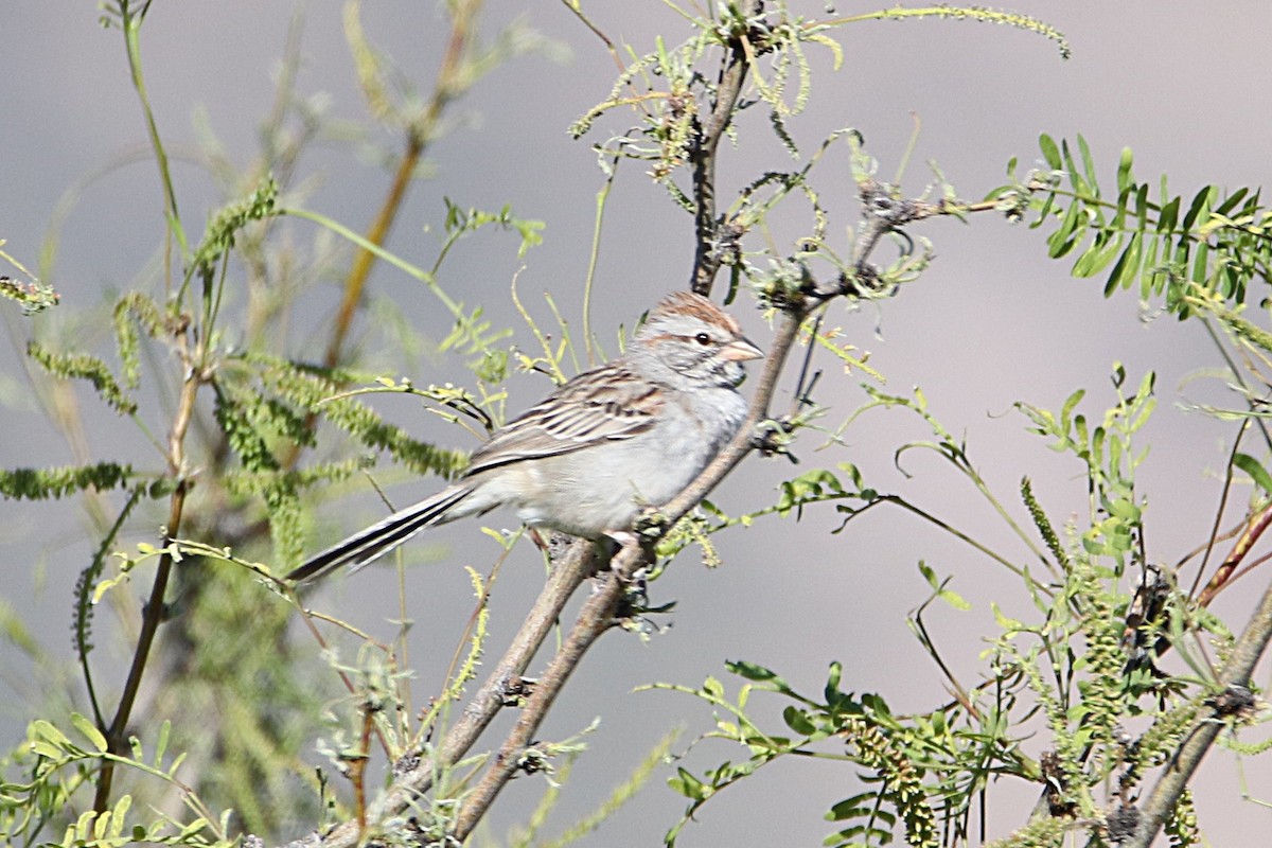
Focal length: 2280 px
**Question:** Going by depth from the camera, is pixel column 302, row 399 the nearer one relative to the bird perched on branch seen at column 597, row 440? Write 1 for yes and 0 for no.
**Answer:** 1

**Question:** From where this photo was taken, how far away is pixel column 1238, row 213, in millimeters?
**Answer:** Roughly 377 mm from the viewpoint.

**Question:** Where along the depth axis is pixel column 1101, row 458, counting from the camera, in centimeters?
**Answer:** It's about 38 cm away.

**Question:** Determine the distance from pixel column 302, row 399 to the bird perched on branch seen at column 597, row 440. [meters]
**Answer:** Looks like 0.21 m.

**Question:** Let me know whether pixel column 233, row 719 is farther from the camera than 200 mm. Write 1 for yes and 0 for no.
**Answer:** 1

